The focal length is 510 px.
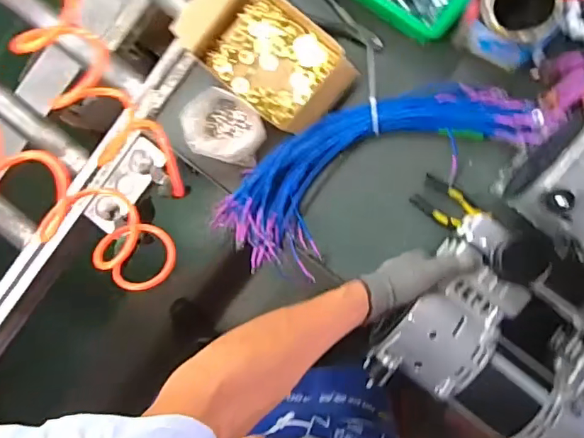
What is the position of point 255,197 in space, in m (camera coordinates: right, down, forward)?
(-0.051, -0.030, 0.707)

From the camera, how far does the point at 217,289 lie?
1.55 m

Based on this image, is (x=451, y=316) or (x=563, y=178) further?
(x=451, y=316)

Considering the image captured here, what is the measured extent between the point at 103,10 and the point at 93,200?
0.45 metres

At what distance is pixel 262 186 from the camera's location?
705 millimetres

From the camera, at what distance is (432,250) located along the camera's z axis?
0.71m

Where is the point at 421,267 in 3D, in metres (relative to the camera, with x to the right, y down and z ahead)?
(0.151, 0.057, 0.594)

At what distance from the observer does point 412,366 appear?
605mm

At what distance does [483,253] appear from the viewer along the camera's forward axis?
0.59 m

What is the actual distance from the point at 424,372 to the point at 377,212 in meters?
0.23

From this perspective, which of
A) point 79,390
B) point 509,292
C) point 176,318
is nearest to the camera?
point 509,292

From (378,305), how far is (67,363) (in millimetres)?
1055

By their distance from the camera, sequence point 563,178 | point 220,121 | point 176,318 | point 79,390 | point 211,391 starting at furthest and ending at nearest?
point 176,318
point 79,390
point 220,121
point 563,178
point 211,391

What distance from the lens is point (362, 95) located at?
2.316ft

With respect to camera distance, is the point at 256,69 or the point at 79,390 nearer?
the point at 256,69

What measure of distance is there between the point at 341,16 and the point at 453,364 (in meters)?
0.48

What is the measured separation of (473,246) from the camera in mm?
600

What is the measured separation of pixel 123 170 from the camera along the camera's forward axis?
30.63 inches

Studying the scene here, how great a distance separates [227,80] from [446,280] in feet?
1.35

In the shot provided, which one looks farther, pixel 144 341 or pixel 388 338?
pixel 144 341

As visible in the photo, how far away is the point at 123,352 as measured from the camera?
1.43 metres

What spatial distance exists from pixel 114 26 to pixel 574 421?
3.326ft

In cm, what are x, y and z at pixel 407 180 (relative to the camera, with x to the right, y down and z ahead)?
(16.3, -5.4, 71.5)
